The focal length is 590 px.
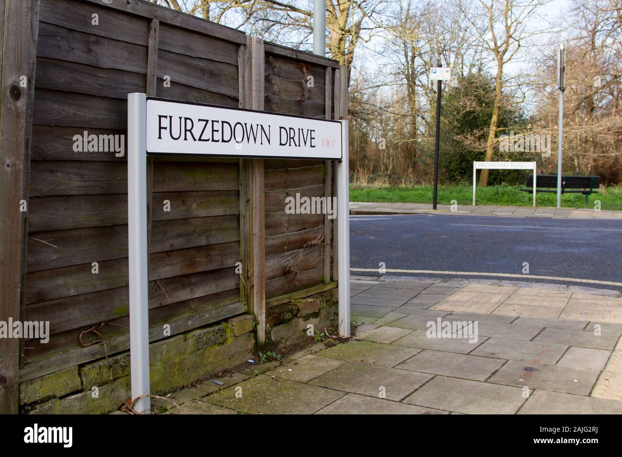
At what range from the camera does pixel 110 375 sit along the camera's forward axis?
346cm

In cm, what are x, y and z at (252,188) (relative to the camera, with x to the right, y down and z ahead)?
(-45, -31, 450)

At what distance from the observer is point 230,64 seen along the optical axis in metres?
4.30

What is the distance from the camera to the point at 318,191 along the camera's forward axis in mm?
5410

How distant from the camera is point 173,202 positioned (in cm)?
387

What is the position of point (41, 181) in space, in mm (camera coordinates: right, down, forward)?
(-1398, -242, 3041)

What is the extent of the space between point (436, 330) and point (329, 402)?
2.04 meters

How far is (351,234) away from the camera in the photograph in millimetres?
12578

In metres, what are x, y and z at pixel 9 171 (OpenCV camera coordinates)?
(-1.46, -0.27, 2.84)

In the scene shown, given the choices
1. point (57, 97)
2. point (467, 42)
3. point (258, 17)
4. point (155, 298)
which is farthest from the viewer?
point (467, 42)

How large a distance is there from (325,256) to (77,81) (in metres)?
2.94

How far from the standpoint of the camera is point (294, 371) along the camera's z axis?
14.5 feet

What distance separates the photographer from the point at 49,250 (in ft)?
10.2

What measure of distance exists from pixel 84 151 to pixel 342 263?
2.73 metres

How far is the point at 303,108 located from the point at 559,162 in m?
14.5

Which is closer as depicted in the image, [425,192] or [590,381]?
[590,381]

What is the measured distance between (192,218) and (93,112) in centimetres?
102

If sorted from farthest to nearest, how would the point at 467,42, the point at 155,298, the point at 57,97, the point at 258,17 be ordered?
the point at 467,42, the point at 258,17, the point at 155,298, the point at 57,97

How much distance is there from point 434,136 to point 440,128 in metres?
0.94

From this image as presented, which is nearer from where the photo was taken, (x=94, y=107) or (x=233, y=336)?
(x=94, y=107)

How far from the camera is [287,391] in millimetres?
3971

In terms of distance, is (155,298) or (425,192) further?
(425,192)

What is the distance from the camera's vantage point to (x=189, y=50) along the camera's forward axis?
3.94 metres
